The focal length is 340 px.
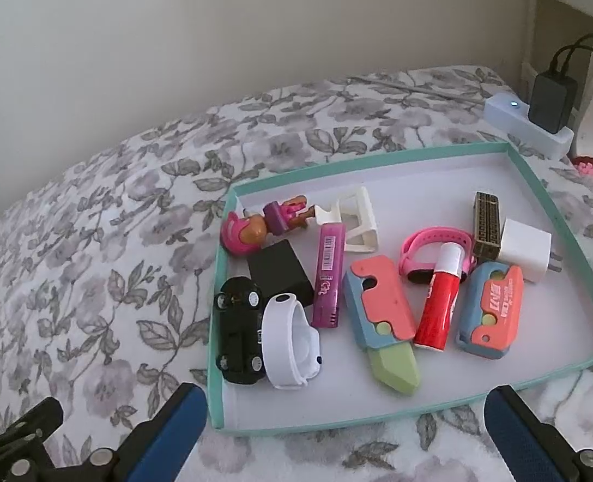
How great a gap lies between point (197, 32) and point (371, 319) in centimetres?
54.2

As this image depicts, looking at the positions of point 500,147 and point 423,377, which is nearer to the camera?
point 423,377

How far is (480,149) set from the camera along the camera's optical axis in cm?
28.6

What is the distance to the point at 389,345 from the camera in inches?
7.87

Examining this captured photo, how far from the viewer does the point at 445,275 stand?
0.201 meters

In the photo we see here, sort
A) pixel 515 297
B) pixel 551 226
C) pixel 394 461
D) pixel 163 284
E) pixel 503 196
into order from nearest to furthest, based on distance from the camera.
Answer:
pixel 394 461, pixel 515 297, pixel 551 226, pixel 503 196, pixel 163 284

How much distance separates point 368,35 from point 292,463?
579 millimetres

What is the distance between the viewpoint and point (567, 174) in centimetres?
27.1

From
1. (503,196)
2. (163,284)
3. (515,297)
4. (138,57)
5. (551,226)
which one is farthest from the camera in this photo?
(138,57)

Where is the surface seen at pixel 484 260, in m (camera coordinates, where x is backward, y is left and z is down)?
(-0.216, -0.135, 0.011)

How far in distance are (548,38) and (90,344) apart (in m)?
0.781

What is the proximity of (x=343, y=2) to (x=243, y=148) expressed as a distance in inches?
11.85

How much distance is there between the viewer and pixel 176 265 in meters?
0.326

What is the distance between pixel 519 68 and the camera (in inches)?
18.23

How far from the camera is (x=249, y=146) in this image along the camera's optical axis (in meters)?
0.402

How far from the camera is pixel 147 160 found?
495 mm

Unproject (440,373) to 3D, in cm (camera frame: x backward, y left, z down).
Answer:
(-19.3, -9.3, 8.6)

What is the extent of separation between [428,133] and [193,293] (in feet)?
0.992

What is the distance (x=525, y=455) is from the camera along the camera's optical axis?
0.195ft

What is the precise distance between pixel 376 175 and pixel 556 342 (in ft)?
0.718

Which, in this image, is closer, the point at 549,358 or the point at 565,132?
the point at 549,358

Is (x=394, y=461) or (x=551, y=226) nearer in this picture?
(x=394, y=461)

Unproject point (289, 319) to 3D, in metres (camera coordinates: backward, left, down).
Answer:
(-0.199, 0.004, 0.047)
